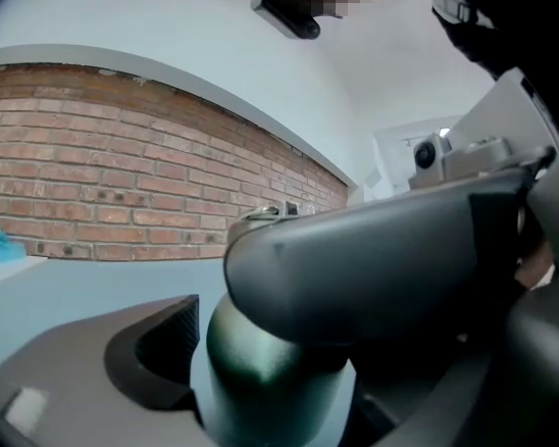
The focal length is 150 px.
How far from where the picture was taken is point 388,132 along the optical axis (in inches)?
57.50

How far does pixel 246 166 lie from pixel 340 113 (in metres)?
1.274

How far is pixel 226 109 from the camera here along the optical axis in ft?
1.964

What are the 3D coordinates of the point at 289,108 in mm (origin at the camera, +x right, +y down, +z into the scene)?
(57, -620, 722)

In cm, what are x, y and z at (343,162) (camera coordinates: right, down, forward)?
(54.7, -51.9, 122.6)

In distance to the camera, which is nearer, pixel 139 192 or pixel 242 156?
pixel 139 192

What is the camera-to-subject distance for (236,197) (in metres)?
0.653

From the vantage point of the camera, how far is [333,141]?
3.610 feet

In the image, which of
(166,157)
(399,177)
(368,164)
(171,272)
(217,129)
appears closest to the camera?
(171,272)

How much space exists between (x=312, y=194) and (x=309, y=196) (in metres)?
0.047

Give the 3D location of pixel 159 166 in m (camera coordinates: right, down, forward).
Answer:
(-0.406, -0.196, 0.426)

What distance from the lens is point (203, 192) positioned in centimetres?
54.7

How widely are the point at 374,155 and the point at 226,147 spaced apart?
1.571m

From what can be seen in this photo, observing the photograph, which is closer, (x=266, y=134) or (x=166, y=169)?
(x=166, y=169)

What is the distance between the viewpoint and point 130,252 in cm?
36.0

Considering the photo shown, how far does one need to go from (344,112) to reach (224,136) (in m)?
1.472

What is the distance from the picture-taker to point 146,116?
37.0 cm

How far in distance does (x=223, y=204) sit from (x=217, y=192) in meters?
0.056

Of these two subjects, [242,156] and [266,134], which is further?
[266,134]

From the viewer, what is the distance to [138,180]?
0.378 meters

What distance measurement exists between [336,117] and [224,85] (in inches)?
44.11

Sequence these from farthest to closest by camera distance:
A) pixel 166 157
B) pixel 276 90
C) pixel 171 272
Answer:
1. pixel 276 90
2. pixel 166 157
3. pixel 171 272

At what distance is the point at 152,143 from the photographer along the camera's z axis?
400 millimetres
